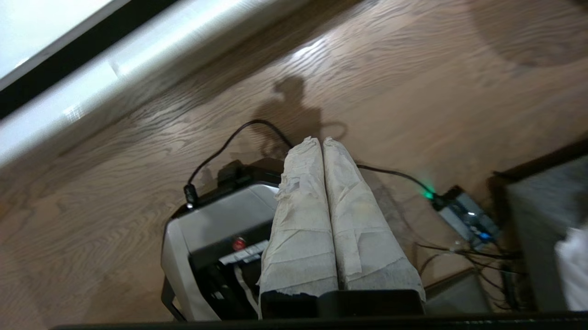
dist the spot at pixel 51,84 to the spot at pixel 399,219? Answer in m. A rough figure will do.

0.91 m

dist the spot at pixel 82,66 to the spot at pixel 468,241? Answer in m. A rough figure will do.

1.08 m

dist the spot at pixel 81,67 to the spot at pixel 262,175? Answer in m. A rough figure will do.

0.37 m

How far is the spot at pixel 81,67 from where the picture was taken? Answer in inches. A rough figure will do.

16 in

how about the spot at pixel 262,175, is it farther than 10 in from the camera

yes

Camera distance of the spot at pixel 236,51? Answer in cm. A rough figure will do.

79 cm

